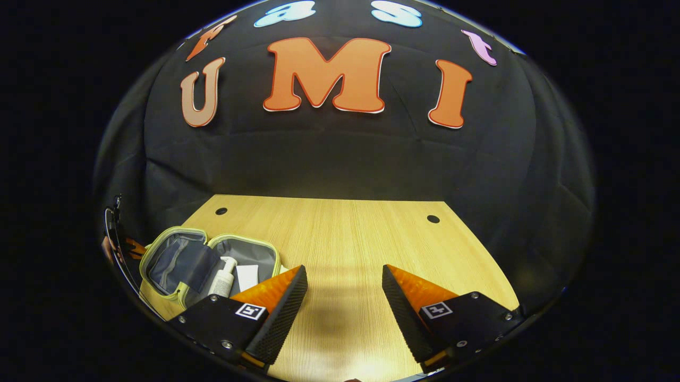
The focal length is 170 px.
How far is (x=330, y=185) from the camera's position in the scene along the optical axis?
576 millimetres

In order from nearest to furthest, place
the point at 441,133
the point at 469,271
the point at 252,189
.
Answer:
the point at 469,271, the point at 441,133, the point at 252,189

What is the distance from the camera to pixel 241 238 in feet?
1.114

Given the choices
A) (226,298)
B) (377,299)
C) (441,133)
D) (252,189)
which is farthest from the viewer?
(252,189)

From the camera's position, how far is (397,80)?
33.4 centimetres

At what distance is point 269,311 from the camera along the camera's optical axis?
72 millimetres

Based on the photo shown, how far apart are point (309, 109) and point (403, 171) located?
0.366m

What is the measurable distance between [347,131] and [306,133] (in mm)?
117

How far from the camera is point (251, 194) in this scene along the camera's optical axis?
595mm

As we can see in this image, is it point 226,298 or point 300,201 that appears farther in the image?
point 300,201

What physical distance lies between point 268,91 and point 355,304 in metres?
0.618

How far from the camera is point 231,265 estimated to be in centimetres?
29.2

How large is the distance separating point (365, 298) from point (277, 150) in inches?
19.89

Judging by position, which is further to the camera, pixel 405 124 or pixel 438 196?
pixel 438 196

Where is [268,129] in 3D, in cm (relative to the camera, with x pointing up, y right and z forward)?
(22.0, -21.7, 42.5)

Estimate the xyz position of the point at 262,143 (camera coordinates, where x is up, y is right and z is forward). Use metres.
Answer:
(0.183, -0.245, 0.455)

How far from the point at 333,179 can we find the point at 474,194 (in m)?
0.642

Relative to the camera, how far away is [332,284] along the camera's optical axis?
0.324m

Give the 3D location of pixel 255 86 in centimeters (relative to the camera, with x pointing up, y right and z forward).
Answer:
(34.6, -24.1, 32.7)

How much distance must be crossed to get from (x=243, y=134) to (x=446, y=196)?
0.794 m

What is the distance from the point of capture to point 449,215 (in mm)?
577

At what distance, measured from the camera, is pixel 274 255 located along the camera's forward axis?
324mm

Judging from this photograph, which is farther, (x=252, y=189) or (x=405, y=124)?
(x=252, y=189)
